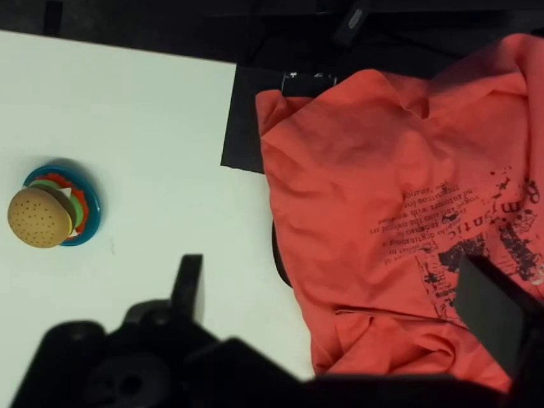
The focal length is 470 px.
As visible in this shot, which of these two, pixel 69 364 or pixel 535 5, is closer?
pixel 69 364

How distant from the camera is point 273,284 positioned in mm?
540

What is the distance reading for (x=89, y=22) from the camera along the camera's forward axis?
4.221 feet

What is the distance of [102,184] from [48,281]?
0.151 metres

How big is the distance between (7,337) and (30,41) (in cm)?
37.7

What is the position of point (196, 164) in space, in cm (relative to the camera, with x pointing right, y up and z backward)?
(-8.4, 4.4, -51.1)

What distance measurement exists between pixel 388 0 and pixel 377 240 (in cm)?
23.6

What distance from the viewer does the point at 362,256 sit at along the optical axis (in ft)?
1.607

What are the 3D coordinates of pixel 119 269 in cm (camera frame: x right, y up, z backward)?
(-18.5, -7.9, -55.2)

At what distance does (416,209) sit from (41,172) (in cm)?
40.5

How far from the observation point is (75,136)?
51.5 cm

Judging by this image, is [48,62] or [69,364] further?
[48,62]

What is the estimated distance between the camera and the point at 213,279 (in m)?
0.544

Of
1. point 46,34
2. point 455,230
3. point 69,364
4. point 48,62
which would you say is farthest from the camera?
point 46,34

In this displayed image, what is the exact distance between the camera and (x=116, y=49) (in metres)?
0.489

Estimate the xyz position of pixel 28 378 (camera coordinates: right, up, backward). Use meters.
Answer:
(-0.049, -0.035, -0.090)

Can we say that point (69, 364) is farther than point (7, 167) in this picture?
No

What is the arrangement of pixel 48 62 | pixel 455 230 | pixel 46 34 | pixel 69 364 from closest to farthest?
pixel 69 364, pixel 455 230, pixel 48 62, pixel 46 34

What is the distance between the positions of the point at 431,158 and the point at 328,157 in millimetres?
93

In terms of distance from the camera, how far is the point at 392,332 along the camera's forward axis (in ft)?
1.641

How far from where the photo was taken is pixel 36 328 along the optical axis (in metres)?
0.584

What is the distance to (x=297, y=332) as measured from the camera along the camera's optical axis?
0.554 meters

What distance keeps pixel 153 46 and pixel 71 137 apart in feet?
2.840
